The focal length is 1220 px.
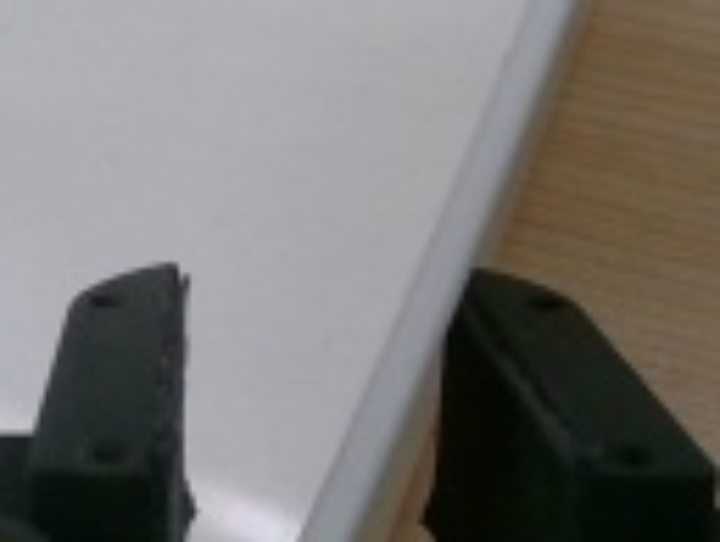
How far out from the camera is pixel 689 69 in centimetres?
20.1

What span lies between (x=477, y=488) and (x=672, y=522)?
0.019 meters

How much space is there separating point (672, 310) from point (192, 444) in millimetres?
71

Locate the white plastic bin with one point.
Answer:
[482, 220]

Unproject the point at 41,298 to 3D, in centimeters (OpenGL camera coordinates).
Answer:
(-5.0, -0.4, -18.6)

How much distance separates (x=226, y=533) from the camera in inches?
6.45

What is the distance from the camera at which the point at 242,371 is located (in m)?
0.177

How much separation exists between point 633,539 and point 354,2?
0.151 meters

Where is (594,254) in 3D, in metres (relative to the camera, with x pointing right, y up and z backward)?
(0.034, 0.002, -0.184)

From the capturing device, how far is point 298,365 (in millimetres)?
177

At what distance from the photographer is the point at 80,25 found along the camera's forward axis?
8.44 inches

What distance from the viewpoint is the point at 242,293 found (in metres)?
0.184

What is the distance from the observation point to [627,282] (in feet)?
0.597

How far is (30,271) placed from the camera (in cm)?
18.9
